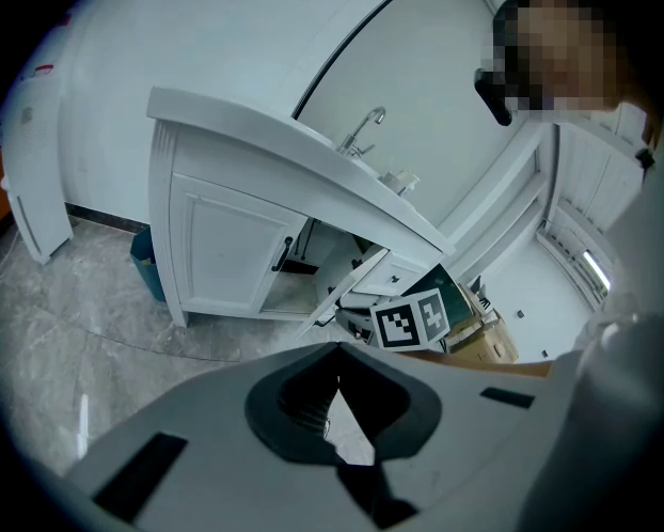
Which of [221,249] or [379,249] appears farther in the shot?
[379,249]

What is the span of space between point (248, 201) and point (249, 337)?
65.4cm

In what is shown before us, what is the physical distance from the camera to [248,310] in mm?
560

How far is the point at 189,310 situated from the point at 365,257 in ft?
2.203

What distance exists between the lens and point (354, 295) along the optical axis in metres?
0.737

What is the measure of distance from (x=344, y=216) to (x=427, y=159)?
1037 mm

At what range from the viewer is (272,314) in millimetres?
632

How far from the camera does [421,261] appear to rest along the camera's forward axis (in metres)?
0.613

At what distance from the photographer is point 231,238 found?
33.7 centimetres

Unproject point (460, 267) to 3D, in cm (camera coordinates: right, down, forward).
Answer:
(196.3, 2.3, 207.5)

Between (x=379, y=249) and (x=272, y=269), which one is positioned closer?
(x=272, y=269)

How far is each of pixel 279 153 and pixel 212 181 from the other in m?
0.136

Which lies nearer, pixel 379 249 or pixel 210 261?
pixel 210 261

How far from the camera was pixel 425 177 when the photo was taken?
3.309 ft

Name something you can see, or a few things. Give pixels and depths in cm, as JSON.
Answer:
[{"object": "sink counter", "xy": [268, 127], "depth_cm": 18.3}]

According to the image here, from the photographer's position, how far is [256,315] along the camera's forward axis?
0.600 metres

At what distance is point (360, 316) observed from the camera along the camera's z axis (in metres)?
0.274

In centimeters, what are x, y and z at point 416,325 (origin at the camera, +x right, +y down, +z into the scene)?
(10.0, 7.0, 17.0)
